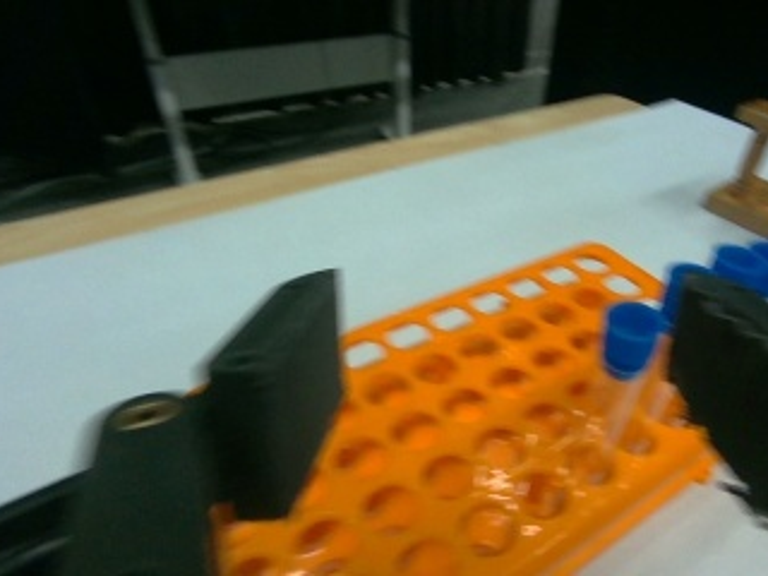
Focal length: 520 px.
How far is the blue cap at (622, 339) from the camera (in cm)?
14.4
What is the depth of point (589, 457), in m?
0.191
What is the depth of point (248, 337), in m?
0.072
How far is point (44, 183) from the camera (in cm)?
162.8
